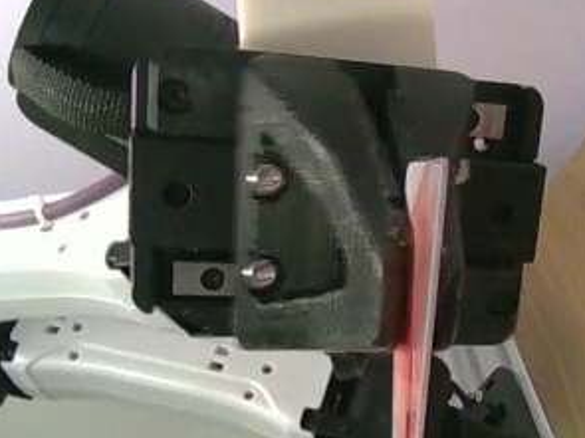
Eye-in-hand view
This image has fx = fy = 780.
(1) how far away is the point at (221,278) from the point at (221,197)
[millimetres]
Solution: They're about 21 mm apart.
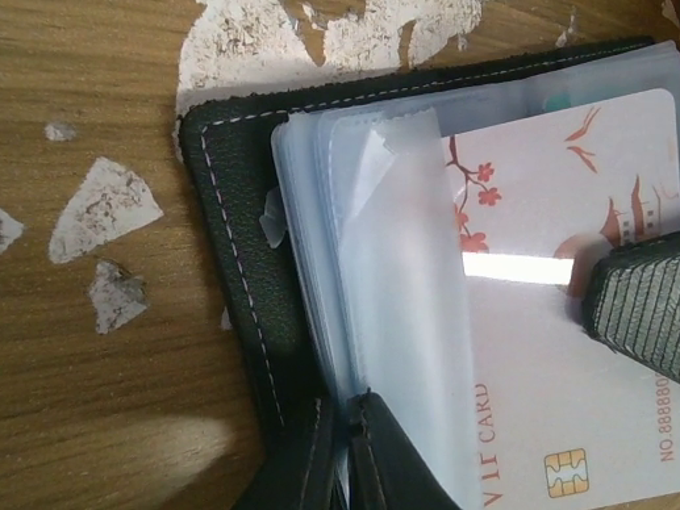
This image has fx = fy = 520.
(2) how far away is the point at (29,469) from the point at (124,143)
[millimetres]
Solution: They're about 49 mm apart.
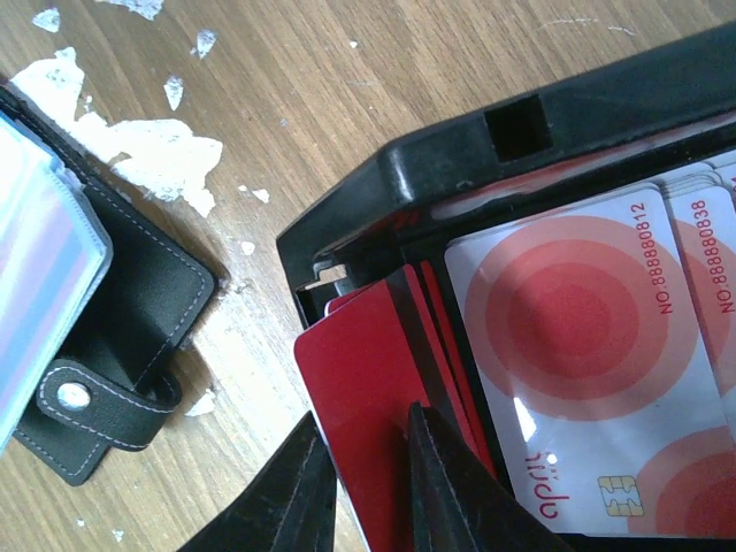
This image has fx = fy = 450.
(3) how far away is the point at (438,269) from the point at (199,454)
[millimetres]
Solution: They're about 110 mm apart.
